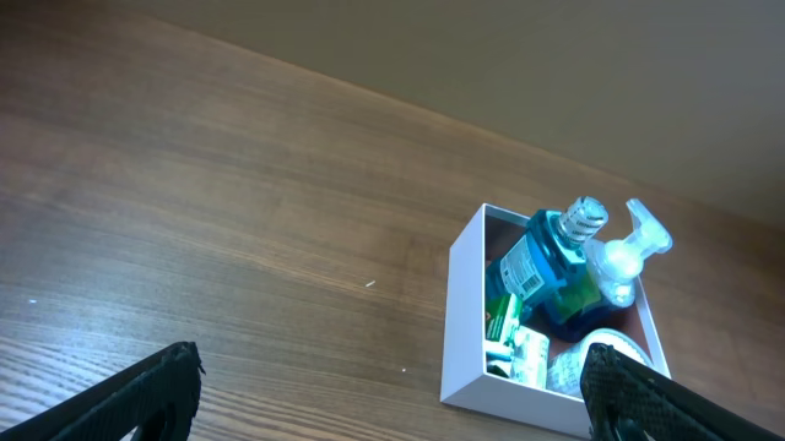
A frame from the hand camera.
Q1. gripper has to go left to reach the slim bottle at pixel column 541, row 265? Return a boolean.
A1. False

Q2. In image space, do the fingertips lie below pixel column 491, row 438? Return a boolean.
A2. False

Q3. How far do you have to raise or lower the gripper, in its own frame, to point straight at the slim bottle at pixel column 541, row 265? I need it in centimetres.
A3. 13.6 down

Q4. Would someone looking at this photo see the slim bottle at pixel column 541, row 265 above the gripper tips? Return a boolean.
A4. True

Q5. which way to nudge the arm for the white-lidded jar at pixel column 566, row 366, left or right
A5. right

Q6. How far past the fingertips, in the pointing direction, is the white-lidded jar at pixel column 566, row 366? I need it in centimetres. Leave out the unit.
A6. 21.1

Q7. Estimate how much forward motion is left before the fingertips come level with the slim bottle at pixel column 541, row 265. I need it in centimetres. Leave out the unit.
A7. 25.8

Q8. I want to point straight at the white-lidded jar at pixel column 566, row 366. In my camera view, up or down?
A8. down

